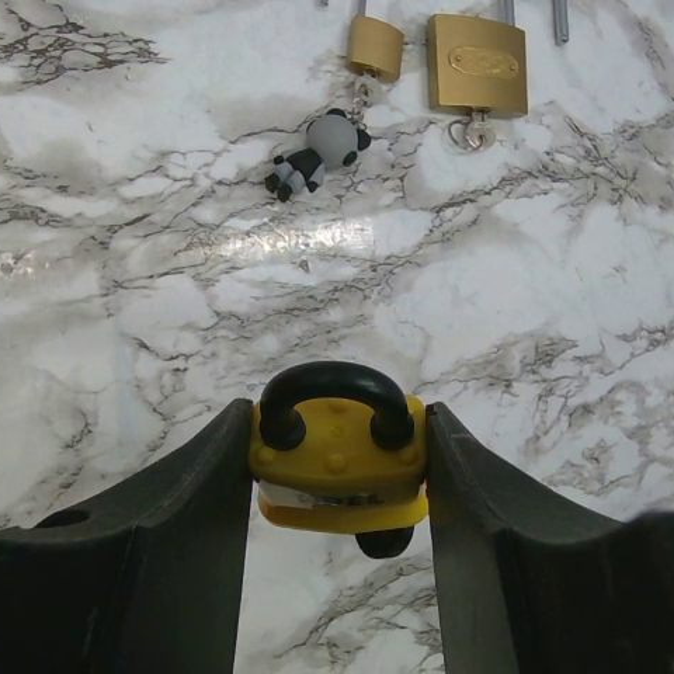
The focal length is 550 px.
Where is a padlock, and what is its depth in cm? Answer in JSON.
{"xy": [476, 55], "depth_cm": 31.5}
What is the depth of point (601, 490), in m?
0.409
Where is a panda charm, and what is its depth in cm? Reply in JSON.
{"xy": [336, 141], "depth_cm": 27.6}
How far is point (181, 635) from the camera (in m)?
0.081
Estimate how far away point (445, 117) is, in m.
0.328
